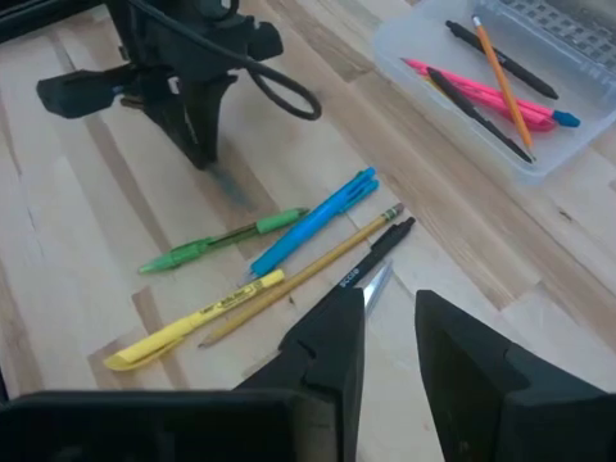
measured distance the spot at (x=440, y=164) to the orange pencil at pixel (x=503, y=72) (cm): 11.4
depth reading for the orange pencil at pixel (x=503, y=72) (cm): 37.8
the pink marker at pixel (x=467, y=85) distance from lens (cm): 38.9
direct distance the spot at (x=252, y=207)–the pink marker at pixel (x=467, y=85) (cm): 23.6
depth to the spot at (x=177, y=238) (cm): 35.7
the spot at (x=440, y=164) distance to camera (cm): 36.3
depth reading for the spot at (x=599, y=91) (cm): 35.1
